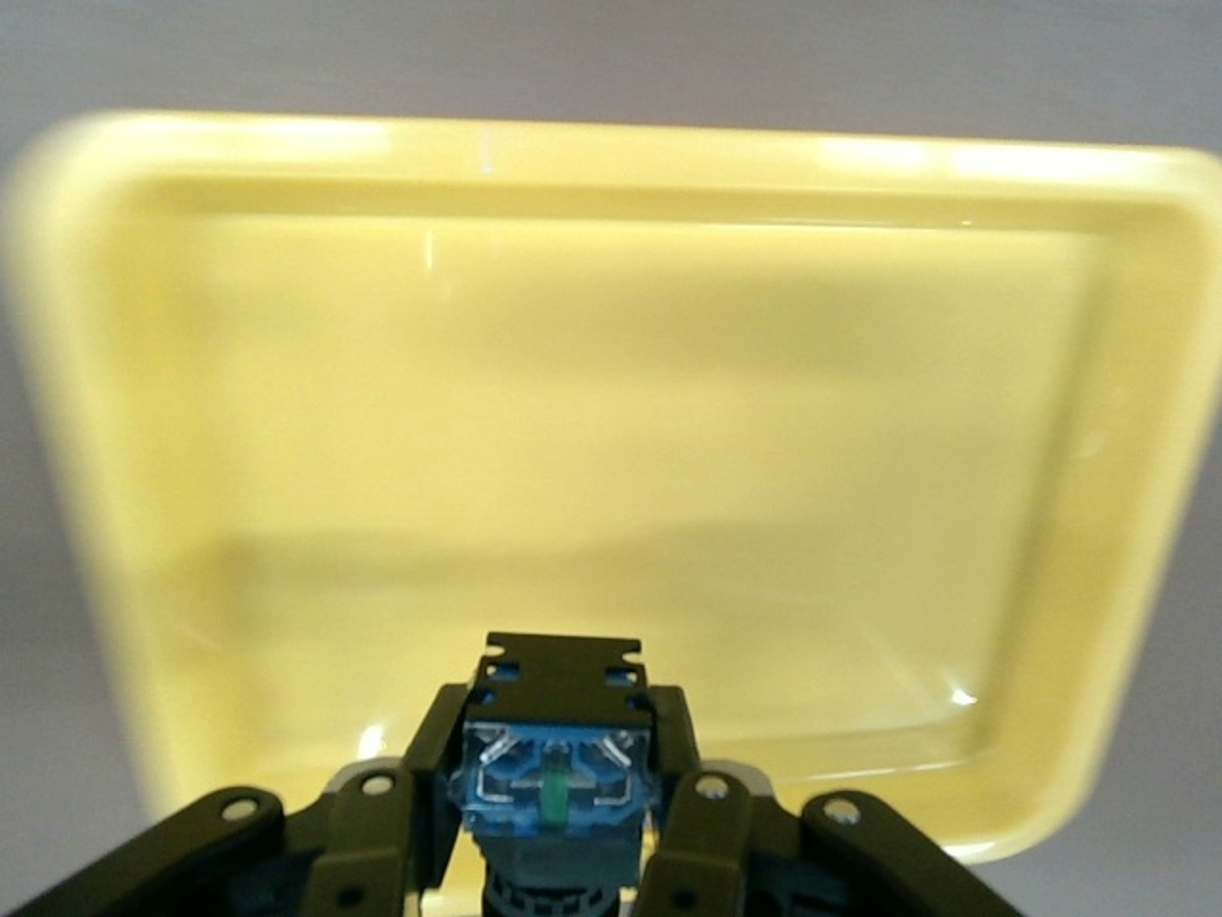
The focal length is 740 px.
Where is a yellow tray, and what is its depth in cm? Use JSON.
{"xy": [833, 419], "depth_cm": 25.0}
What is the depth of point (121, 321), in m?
0.184
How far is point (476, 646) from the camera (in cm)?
26.2
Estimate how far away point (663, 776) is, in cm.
12.4
